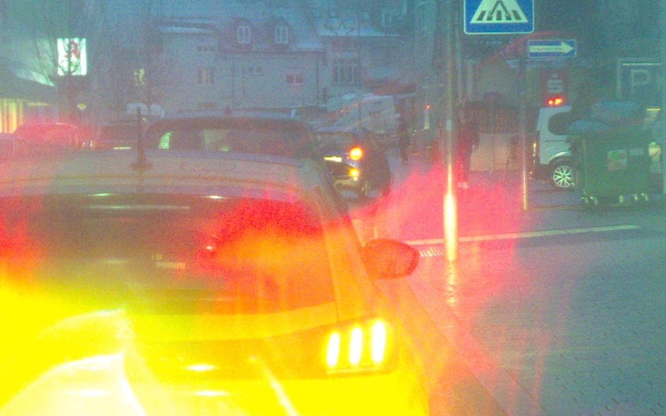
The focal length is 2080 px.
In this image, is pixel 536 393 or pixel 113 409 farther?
pixel 536 393

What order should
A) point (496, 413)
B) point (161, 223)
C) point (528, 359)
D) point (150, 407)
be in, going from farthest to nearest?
point (528, 359), point (496, 413), point (161, 223), point (150, 407)

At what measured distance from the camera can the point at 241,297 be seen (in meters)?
5.46

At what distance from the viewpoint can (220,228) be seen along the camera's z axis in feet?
18.9

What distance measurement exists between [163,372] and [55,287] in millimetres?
360

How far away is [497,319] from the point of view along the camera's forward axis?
16.1 meters

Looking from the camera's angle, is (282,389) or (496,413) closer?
(282,389)

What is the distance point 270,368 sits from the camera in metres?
5.40

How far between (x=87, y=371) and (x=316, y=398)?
60 cm

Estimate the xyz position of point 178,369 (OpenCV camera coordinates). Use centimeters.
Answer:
(-40, 41, 536)

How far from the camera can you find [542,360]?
1332cm

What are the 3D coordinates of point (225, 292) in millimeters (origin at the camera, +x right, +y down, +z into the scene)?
(-279, 219, 5428)

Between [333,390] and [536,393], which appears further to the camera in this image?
[536,393]

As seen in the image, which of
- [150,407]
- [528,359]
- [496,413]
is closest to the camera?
[150,407]

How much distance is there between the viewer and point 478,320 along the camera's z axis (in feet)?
52.2

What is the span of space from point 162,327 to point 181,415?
0.23 meters

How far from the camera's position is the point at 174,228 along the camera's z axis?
5.79m

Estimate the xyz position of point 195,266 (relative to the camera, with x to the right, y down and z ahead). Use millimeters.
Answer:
(-360, 155, 5474)

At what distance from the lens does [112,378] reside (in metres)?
5.32

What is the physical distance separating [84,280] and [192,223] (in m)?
0.38

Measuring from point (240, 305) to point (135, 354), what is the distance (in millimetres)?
301

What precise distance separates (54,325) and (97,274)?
1.04 ft

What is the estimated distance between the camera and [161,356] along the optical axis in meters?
5.36
